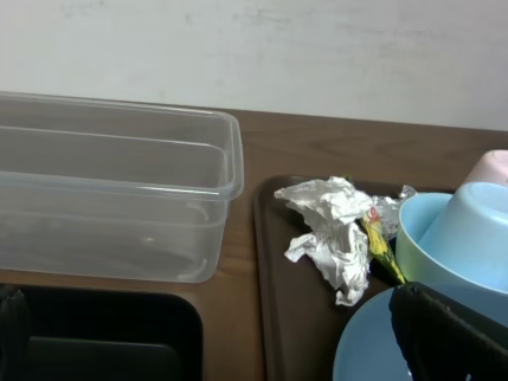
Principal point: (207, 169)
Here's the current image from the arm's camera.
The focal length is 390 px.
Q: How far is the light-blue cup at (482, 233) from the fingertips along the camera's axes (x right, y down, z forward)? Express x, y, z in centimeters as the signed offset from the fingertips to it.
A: (19.9, 1.3, 18.0)
